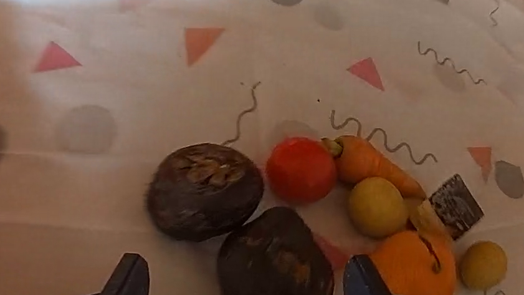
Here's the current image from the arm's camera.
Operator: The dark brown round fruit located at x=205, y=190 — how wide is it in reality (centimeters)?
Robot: 4.5 cm
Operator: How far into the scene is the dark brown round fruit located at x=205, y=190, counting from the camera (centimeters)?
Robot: 13.8 cm
